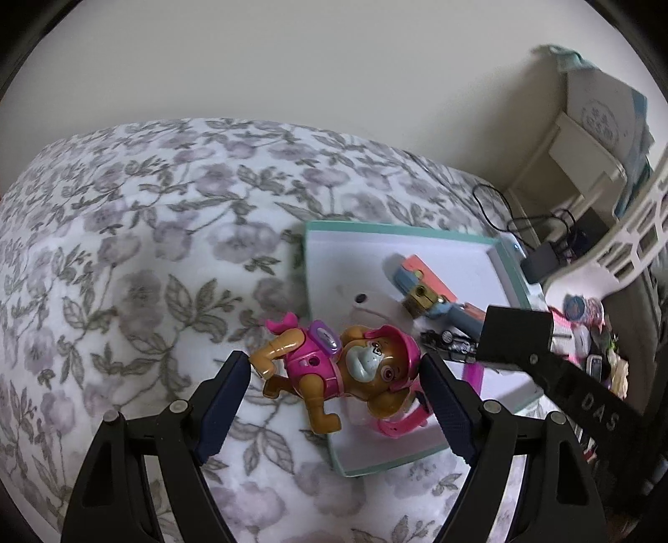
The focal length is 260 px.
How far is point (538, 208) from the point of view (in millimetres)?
536

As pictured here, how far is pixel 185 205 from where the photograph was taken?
25.8cm

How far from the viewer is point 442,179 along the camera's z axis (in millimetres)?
416

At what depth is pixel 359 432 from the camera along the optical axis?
0.186 meters

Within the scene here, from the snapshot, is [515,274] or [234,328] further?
[515,274]

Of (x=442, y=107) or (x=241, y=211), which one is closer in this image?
(x=241, y=211)

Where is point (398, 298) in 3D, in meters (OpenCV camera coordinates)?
(0.067, 0.012, 0.258)

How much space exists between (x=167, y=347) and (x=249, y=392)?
8.2cm

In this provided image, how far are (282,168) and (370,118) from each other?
22.6 cm

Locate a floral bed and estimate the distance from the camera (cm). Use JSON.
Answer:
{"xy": [125, 229], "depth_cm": 22.4}

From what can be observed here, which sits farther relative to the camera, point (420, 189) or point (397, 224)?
point (420, 189)

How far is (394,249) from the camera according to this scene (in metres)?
0.291

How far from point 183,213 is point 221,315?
14.0cm

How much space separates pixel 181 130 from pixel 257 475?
51.5cm

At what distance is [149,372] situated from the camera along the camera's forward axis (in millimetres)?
168

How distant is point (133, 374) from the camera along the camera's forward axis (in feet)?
0.533

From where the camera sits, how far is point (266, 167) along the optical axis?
1.052 ft

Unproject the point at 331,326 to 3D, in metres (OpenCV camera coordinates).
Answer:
(-0.001, 0.035, 0.228)
